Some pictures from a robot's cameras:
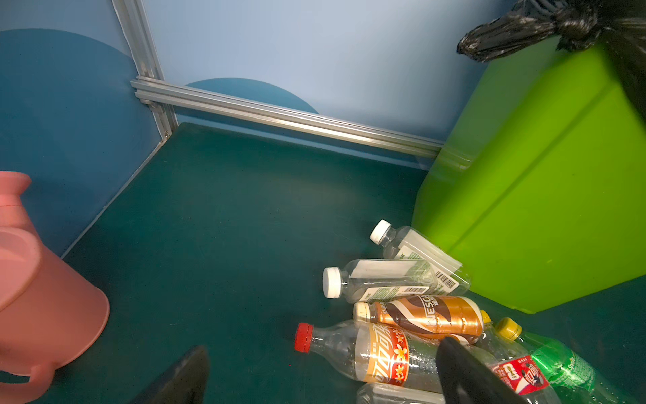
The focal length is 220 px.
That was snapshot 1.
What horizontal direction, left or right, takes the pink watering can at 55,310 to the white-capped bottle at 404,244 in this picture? right
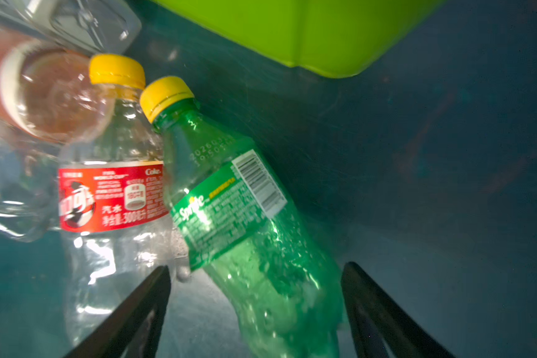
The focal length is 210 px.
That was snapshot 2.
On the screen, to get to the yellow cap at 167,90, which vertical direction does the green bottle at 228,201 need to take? up
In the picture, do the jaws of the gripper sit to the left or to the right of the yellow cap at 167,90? right
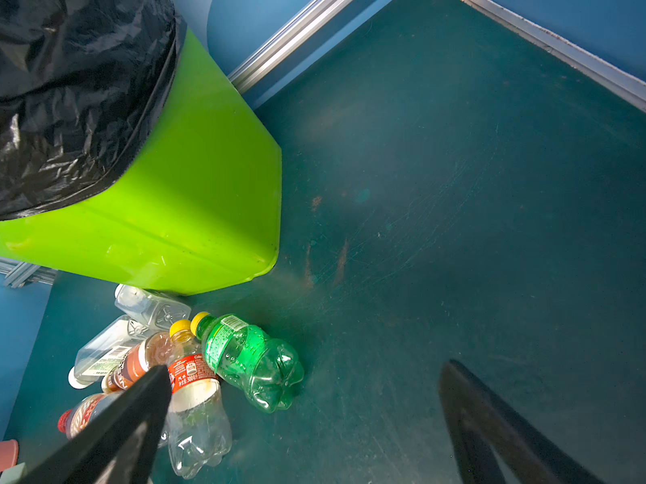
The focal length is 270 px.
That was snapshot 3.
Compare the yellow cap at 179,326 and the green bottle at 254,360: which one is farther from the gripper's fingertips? the yellow cap
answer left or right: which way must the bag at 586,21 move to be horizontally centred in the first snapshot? left
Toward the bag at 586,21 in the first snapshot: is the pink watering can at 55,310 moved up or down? up
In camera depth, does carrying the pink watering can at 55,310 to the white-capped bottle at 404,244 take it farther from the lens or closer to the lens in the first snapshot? farther
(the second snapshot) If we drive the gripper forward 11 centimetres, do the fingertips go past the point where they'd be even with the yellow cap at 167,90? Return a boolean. true
